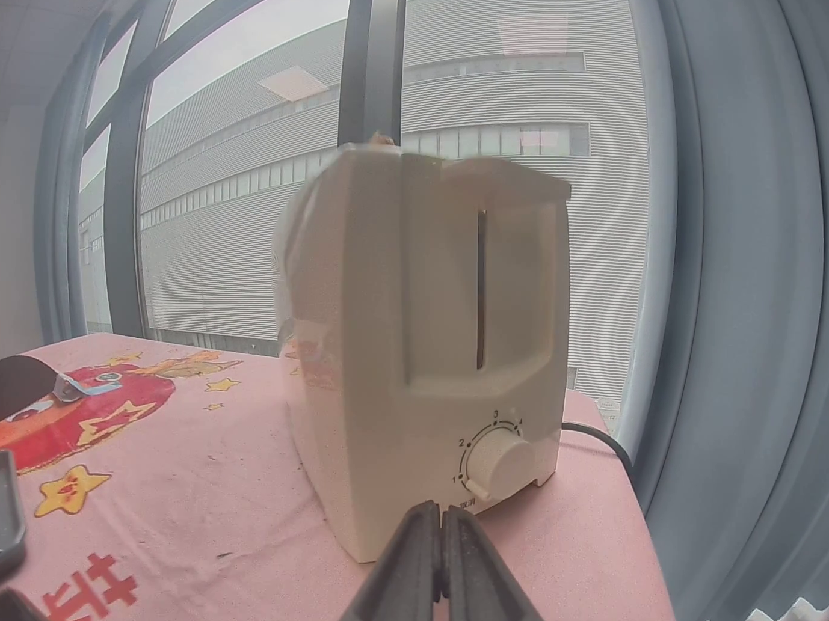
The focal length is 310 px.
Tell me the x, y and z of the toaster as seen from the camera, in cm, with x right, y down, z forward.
(-0.6, -2.4, 10.0)
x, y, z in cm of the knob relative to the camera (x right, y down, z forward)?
(2.5, 4.9, 12.4)
